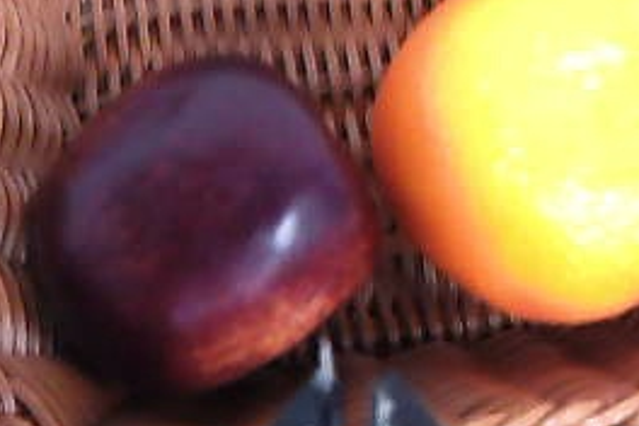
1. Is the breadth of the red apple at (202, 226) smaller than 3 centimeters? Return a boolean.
false
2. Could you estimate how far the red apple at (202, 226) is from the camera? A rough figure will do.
19 centimeters
